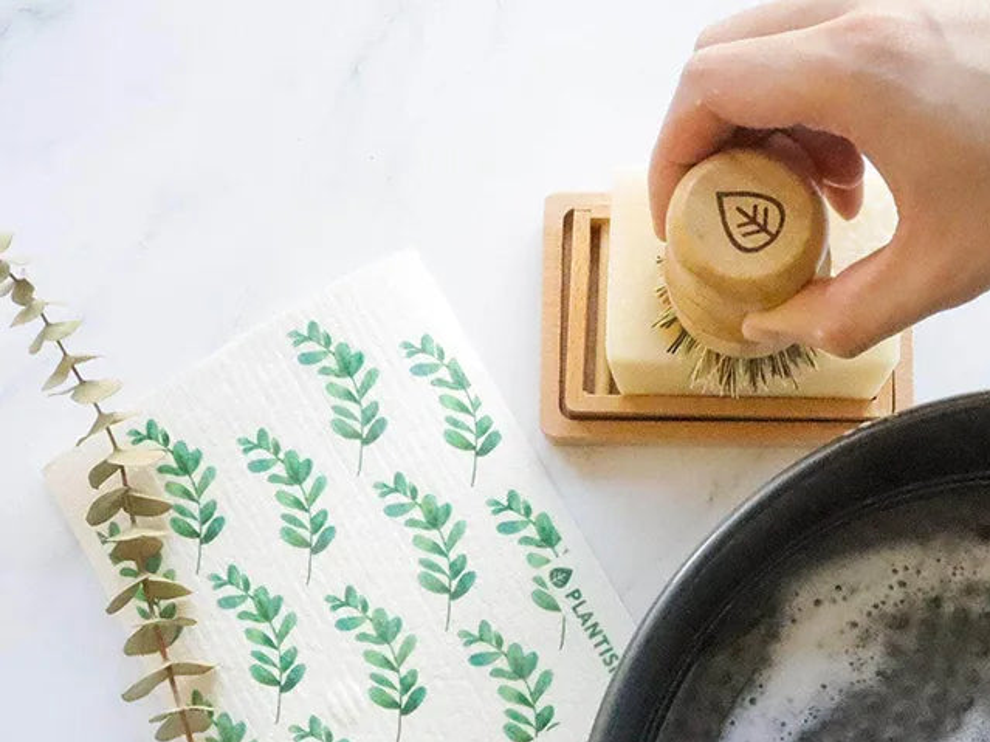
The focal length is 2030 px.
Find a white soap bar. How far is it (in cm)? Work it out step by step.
Position in the image: (643, 305)
Edges: (606, 299), (897, 336)
Size in pixels = √((897 − 606)² + (336 − 299)²) = 293 px
Real size ≈ 10.8 cm
Distance from the camera = focal length × real size / size in pixels = 2030 × 10.8 / 293 = 74.8 cm
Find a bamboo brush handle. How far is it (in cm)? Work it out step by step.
Position in the image: (741, 243)
Edges: (705, 344), (772, 157)
Size in pixels = √((772 − 705)² + (344 − 157)²) = 199 px
Real size ≈ 6.5 cm
Distance from the camera = focal length × real size / size in pixels = 2030 × 6.5 / 199 = 66.3 cm
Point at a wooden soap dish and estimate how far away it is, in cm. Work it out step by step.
Position in the image: (654, 417)
Edges: (543, 305), (831, 439)
Size in pixels = √((831 − 543)² + (439 − 305)²) = 318 px
Real size ≈ 12.4 cm
Distance from the camera = focal length × real size / size in pixels = 2030 × 12.4 / 318 = 79.2 cm
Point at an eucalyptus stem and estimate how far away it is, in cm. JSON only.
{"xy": [188, 730], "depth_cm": 76.8}
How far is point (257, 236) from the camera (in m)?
0.81
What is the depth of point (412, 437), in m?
0.80
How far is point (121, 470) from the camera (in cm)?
78.6
